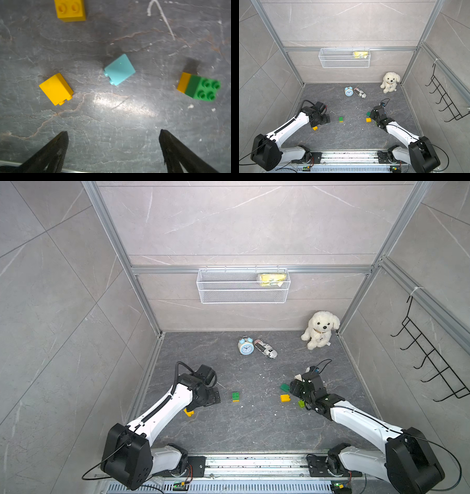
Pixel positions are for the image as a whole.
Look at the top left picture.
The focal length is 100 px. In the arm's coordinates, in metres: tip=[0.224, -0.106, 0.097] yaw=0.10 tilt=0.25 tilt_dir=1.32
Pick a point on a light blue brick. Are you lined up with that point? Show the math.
Light blue brick: pixel (119, 69)
Spot straight below the gripper: (110, 100)
Error right in the image ≈ 0.015 m
Error up in the image ≈ 0.055 m
Image right, in the arm's axes = (cos(yaw), sin(yaw)) = (cos(0.10), sin(0.10)) = (0.995, 0.100)
Image up, in the arm's axes = (-sin(yaw), cos(yaw)) = (-0.100, 0.995)
Move = error right × image right + error up × image up = 0.015 × (0.995, 0.100) + 0.055 × (-0.100, 0.995) = (0.009, 0.056) m
New position = tip + move = (0.224, -0.106) + (0.009, 0.056) = (0.233, -0.050) m
Length of the move = √(0.009² + 0.056²) = 0.057 m
Lined up (within 0.02 m)? 0.057 ≥ 0.02, so no
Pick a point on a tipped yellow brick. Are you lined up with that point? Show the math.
Tipped yellow brick: pixel (56, 89)
Spot straight below the gripper: (110, 100)
Error right in the image ≈ -0.085 m
Error up in the image ≈ 0.029 m
Image right, in the arm's axes = (cos(yaw), sin(yaw)) = (cos(0.10), sin(0.10)) = (0.995, 0.100)
Image up, in the arm's axes = (-sin(yaw), cos(yaw)) = (-0.100, 0.995)
Move = error right × image right + error up × image up = -0.085 × (0.995, 0.100) + 0.029 × (-0.100, 0.995) = (-0.087, 0.020) m
New position = tip + move = (0.224, -0.106) + (-0.087, 0.020) = (0.137, -0.086) m
Length of the move = √((-0.087)² + 0.020²) = 0.089 m
Lined up (within 0.02 m)? 0.089 ≥ 0.02, so no
